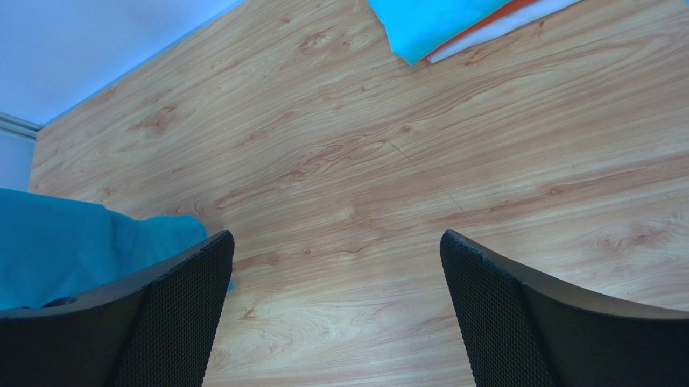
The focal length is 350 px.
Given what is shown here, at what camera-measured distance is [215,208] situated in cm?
49.5

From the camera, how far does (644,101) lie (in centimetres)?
29.7

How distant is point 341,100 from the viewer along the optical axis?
0.44 m

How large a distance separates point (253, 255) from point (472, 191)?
276mm

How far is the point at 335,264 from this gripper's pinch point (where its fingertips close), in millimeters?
250

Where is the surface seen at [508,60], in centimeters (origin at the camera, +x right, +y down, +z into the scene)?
(17.5, -13.7, 35.7)

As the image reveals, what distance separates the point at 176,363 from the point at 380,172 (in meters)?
0.32

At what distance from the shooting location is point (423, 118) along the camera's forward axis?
1.262 ft

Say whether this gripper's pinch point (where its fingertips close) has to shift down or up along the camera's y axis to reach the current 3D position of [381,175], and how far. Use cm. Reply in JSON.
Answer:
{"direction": "up", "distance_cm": 3.6}

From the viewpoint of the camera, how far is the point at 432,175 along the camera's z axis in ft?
1.20

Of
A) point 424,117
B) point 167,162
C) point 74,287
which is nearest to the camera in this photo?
point 74,287

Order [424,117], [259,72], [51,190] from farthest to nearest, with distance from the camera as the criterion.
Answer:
[51,190], [259,72], [424,117]

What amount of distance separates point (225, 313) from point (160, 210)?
8.42 inches

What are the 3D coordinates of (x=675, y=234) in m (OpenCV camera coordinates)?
(0.261, 0.032, 0.267)

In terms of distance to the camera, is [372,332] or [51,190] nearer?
[372,332]

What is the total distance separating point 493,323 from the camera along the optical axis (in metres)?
0.10

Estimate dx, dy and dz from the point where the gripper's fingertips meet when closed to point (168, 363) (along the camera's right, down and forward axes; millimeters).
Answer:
(-46, 29, -56)

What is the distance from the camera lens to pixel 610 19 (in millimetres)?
324

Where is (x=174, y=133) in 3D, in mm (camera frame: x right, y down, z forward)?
(-278, -100, 579)

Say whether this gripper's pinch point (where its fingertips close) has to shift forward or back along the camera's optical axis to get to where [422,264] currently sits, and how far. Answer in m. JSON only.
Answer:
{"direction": "forward", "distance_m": 0.199}

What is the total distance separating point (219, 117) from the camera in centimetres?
53.8

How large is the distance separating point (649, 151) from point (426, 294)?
22.7 centimetres

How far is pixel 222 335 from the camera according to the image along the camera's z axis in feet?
1.44

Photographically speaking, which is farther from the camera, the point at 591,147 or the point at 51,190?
the point at 51,190

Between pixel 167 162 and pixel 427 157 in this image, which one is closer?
pixel 427 157

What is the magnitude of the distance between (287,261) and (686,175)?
38.2 centimetres

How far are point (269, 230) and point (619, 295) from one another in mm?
358
